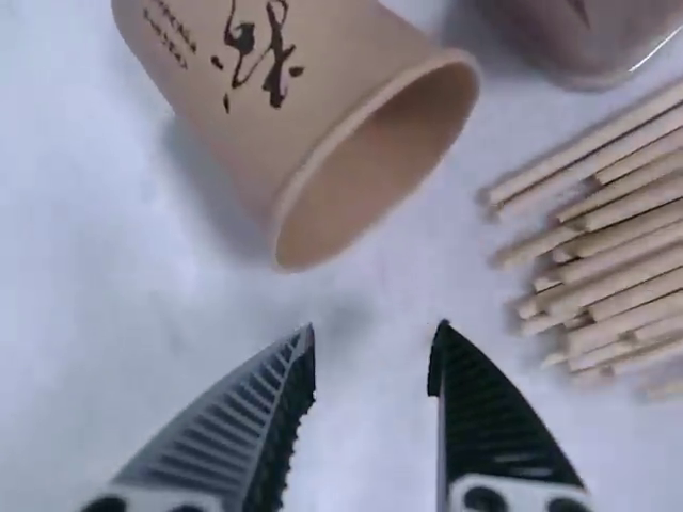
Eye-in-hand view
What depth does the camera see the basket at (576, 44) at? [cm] 13.7 centimetres
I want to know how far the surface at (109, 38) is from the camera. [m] 0.189 metres
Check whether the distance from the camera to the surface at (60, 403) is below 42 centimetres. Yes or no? Yes
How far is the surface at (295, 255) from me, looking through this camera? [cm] 13.9 centimetres
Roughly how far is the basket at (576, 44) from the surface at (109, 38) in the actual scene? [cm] 16.8 centimetres
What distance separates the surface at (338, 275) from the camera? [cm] 17.3 centimetres
